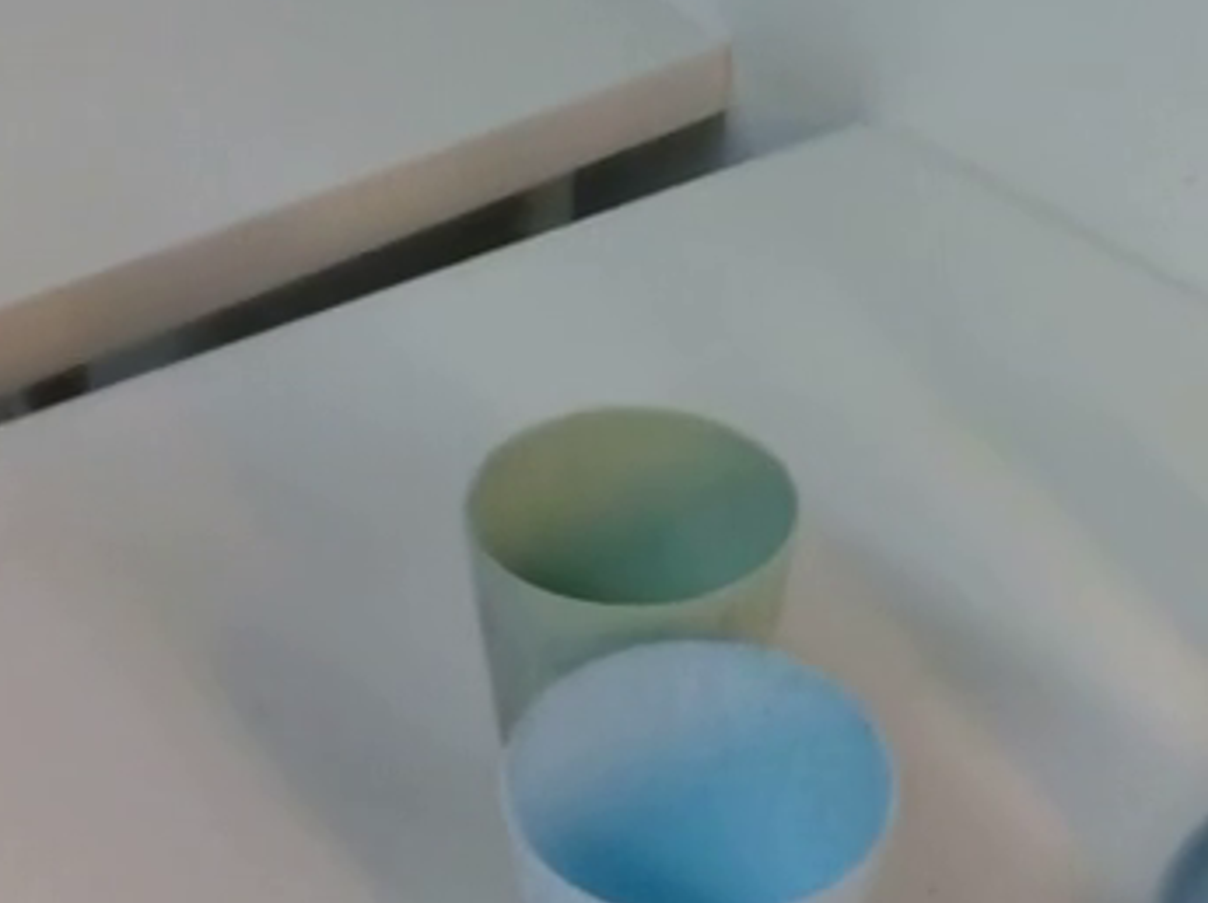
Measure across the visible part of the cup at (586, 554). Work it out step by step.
Actual size ≈ 8.0 cm
Endpoints: (476, 593), (790, 483)
Size in the image = √((790 − 476)² + (593 − 483)²) = 333 px
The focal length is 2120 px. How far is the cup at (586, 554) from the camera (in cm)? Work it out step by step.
Distance = focal length × actual size ÷ size in the image = 2120 × 8.0 ÷ 333 = 50.9 cm
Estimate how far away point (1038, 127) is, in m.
0.760
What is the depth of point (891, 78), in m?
0.806
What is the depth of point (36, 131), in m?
0.791
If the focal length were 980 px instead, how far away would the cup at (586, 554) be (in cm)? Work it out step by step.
Distance = focal length × actual size ÷ size in the image = 980 × 8.0 ÷ 333 = 23.5 cm
